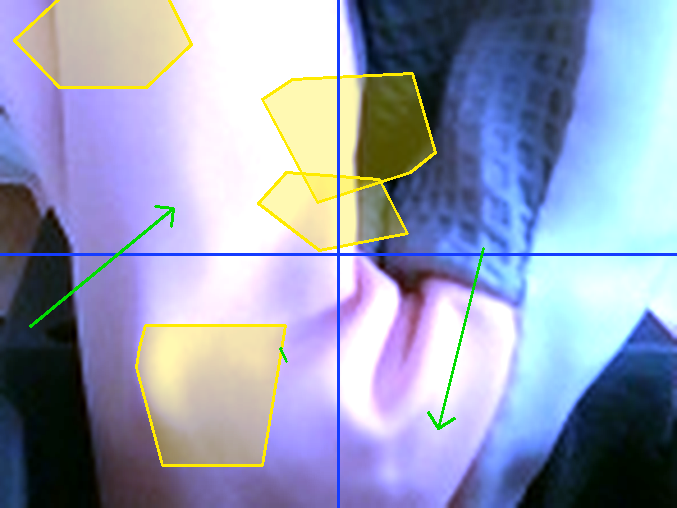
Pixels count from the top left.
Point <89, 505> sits 3.0in from the camera.
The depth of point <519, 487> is 3.0in.
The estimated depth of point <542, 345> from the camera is 2.8in.
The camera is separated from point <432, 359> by 2.7in.
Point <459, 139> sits 2.7in from the camera.
